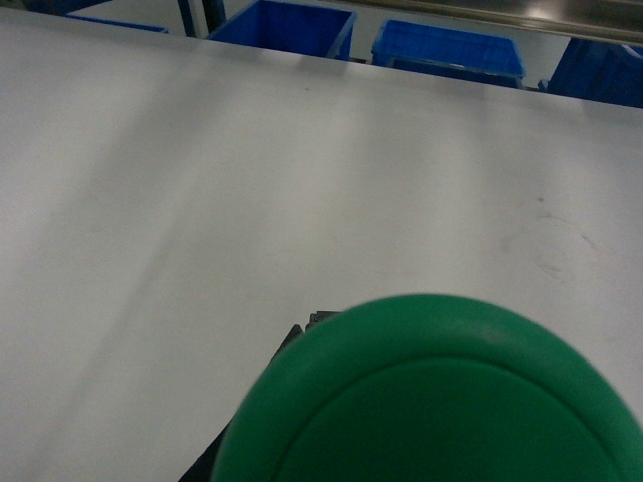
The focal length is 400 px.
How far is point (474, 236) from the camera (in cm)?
32.1
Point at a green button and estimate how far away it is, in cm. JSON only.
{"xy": [432, 401], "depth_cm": 6.2}
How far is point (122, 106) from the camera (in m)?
0.402
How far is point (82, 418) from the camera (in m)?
0.223
